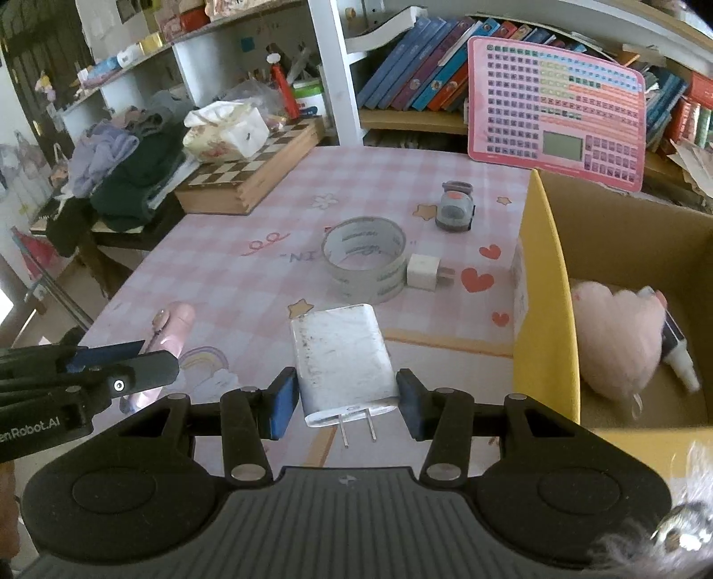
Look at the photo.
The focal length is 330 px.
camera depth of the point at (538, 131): 16.1 in.
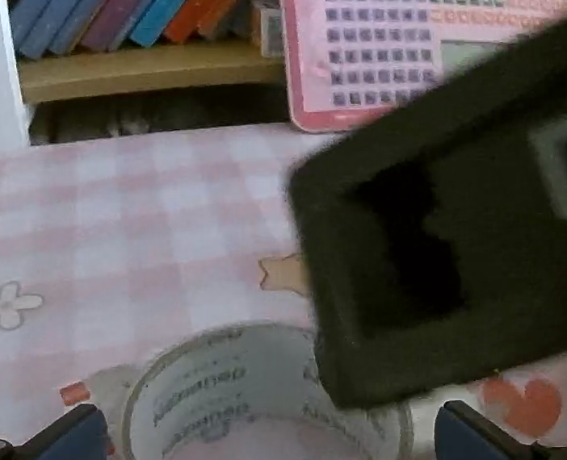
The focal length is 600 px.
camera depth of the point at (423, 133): 1.6 in.
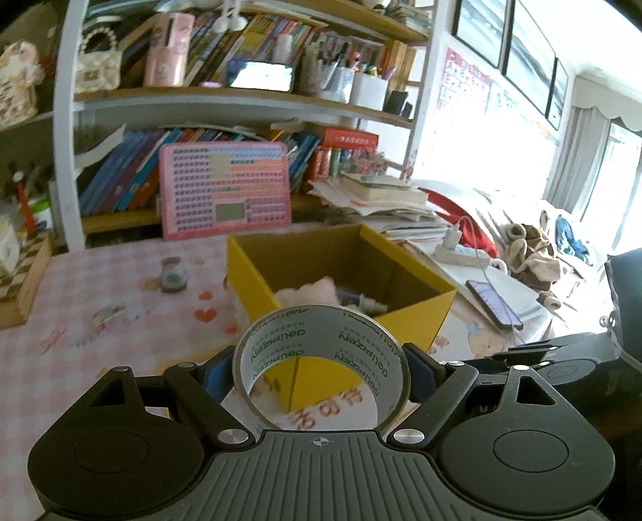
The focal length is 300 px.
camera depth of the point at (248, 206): 27.0 in.
